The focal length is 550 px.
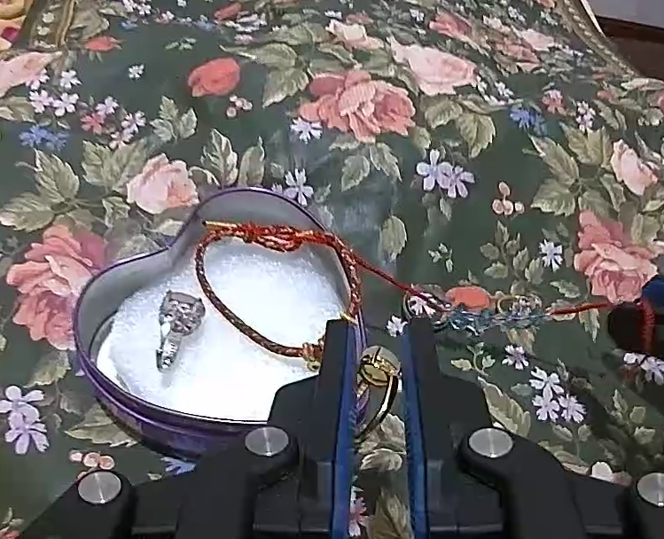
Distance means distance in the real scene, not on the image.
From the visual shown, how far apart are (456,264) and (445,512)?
18.2 cm

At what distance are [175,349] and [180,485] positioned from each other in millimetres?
105

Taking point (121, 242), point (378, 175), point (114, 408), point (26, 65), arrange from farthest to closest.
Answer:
point (26, 65), point (378, 175), point (121, 242), point (114, 408)

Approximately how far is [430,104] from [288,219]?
0.12 m

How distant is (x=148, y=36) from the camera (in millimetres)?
294

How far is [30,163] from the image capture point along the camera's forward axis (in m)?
0.23

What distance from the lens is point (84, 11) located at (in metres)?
0.42

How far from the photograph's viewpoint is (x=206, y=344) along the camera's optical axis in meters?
0.18

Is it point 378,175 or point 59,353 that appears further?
point 378,175

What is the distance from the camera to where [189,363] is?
175 mm

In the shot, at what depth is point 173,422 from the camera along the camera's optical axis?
15.6 centimetres

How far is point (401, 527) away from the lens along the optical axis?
17.0 centimetres

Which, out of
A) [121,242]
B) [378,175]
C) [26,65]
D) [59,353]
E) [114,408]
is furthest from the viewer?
[26,65]

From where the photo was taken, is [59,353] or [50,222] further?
[50,222]

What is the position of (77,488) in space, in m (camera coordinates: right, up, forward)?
(-0.038, -0.033, 0.071)

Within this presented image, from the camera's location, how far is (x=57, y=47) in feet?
0.94

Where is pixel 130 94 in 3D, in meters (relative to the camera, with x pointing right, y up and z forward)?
(-0.110, 0.091, 0.269)

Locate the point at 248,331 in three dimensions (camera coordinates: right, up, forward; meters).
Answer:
(-0.029, -0.022, 0.185)

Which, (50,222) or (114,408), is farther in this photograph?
(50,222)

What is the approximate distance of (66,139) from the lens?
247mm

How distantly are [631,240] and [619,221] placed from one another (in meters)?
0.01

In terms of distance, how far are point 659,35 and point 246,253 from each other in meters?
2.31
